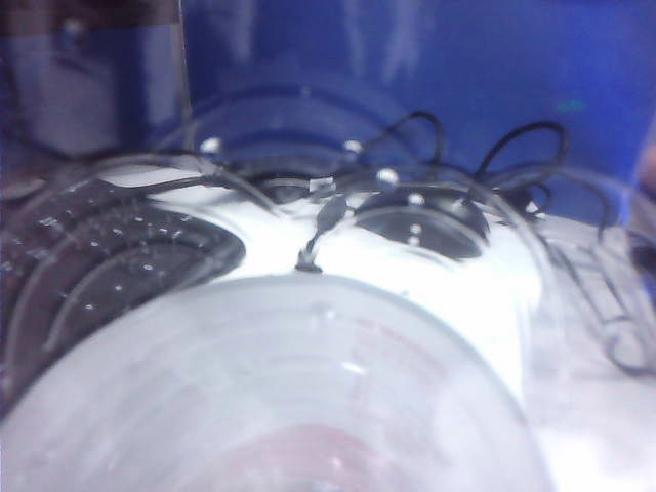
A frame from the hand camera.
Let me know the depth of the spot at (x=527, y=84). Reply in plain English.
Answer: About 0.502 metres.
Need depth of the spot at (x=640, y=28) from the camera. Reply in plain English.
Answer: Close to 0.459 metres.
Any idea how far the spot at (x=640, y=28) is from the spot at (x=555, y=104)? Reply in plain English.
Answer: Roughly 0.101 metres in a straight line.
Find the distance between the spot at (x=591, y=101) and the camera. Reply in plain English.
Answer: The spot at (x=591, y=101) sits about 0.497 metres away.
